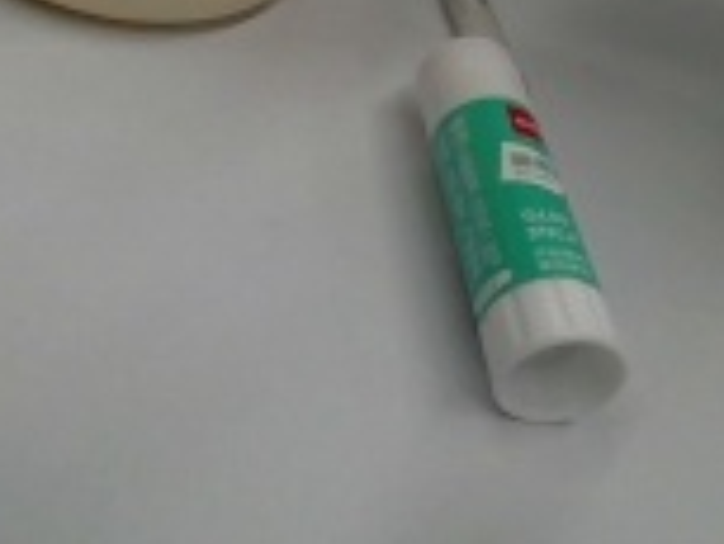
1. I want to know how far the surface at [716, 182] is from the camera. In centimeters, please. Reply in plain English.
Roughly 28.3 cm.
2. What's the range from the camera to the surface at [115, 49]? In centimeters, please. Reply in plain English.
That's 25.1 cm.
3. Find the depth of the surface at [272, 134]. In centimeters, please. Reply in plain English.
24.4 cm, roughly.
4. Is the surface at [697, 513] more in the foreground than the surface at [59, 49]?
yes
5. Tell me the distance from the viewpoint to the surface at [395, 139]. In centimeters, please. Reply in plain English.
I'd say 25.7 cm.
